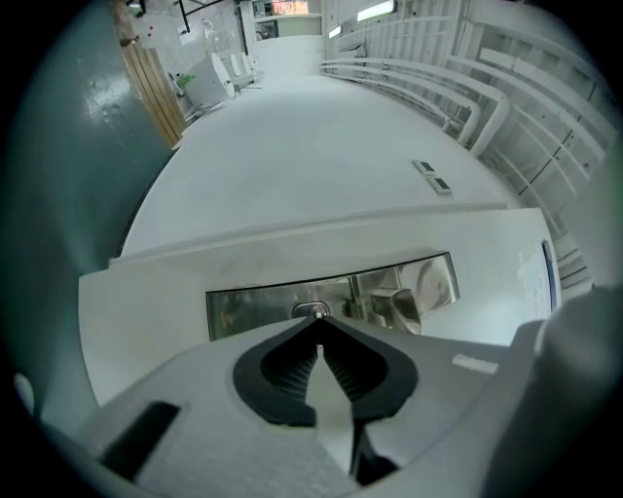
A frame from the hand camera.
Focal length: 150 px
Input: If you measured from the camera, would point (228,153) or point (408,272) be closer? Answer in a sentence.
Output: That's point (408,272).
Input: What's the camera depth reading for point (393,135)? Answer in a sentence.
Output: The depth is 64 cm.
Input: Camera-to-point (427,257) range? Answer in a sentence.
Output: The camera is 16 cm from point (427,257).
Input: Along the viewing direction, how far away is point (413,194)? Tell me briefly.
Output: Roughly 44 cm from the viewpoint.
Input: Are the camera and point (360,129) separated by more than 40 cm? (yes/no)
Output: Yes
Input: I need to know: is point (304,307) over 22 cm from the camera? (yes/no)
Output: No
Input: Any idea how far point (304,307) is from point (427,257)? Tell me briefly.
Output: About 16 cm apart.
